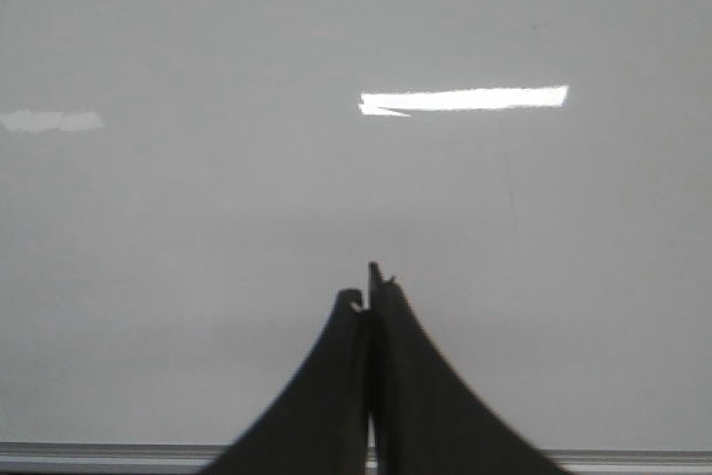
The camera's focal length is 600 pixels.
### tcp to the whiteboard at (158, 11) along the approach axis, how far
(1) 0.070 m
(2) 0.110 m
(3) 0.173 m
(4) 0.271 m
4

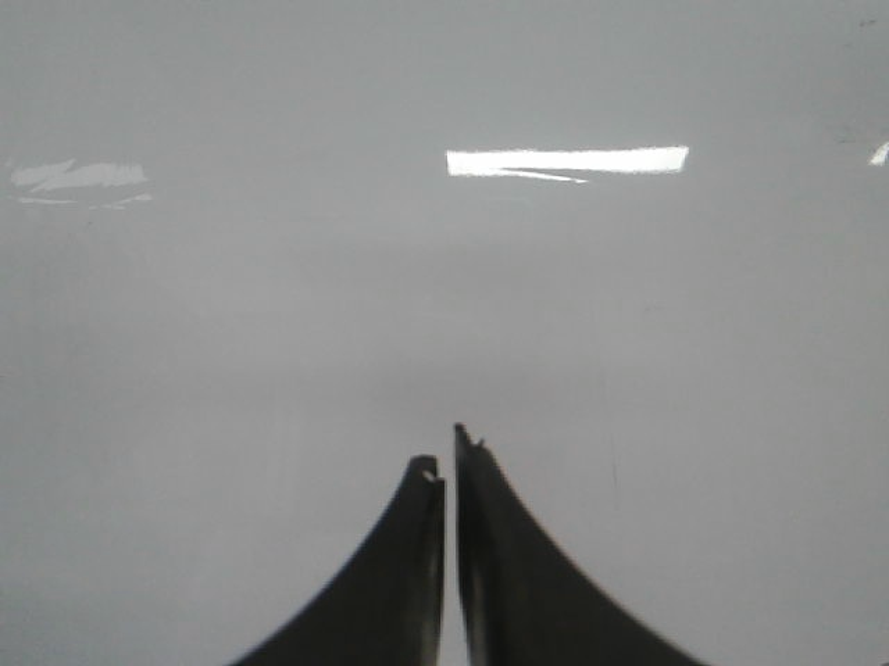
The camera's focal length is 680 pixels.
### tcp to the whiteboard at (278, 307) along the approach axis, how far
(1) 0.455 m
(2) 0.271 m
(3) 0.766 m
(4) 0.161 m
2

